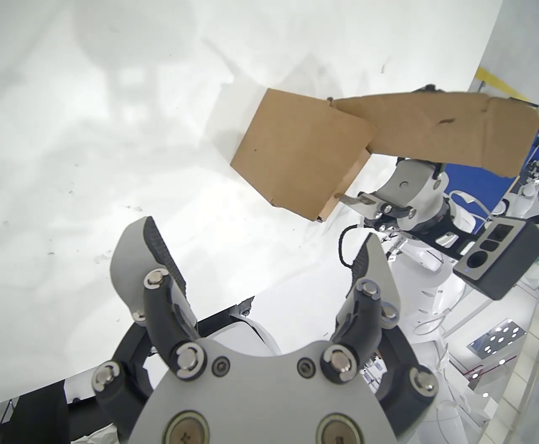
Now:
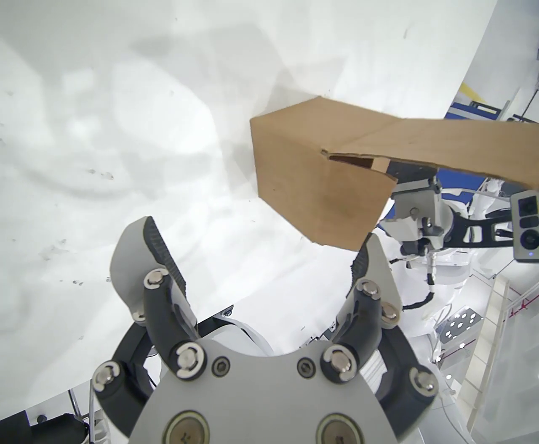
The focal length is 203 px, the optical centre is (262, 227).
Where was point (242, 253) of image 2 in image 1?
[249, 254]
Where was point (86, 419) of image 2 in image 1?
hidden
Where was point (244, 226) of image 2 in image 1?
[249, 233]
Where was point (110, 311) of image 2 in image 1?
hidden
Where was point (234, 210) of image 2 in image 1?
[240, 220]
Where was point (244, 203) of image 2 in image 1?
[248, 215]
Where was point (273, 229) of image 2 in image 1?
[275, 235]
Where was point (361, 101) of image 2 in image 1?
hidden
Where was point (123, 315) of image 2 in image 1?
hidden
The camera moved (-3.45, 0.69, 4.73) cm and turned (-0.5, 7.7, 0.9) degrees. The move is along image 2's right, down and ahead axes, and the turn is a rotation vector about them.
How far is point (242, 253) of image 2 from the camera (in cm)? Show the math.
In image 1: (249, 254)
Lens distortion: small
Without the rotation = (249, 254) rotated by (0.5, -7.7, -0.9) degrees = (222, 253)
Shift in x = 222 − 242 = -20 px
Pixels from centre = 222 − 262 = -40 px
Depth = (focal length × move right − pixels from centre × move ahead) / shift = (203 × (-3.45) − (-40) × 4.73) / (-20) = (-700.35 − (-189.2)) / (-20) = -511.15 / (-20) = 25.6 cm
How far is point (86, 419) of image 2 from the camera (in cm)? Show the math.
In image 1: hidden, so can't triangulate
Estimated depth ≈ 80.6 cm
